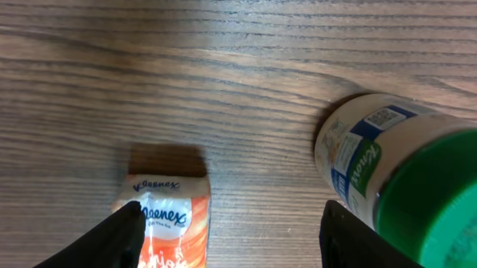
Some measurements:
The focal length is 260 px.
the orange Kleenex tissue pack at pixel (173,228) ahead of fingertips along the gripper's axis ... 0.032 m.
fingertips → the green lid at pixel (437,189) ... 0.078 m.
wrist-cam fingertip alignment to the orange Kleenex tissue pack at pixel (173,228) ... Left: 0.025 m / down: 0.042 m.
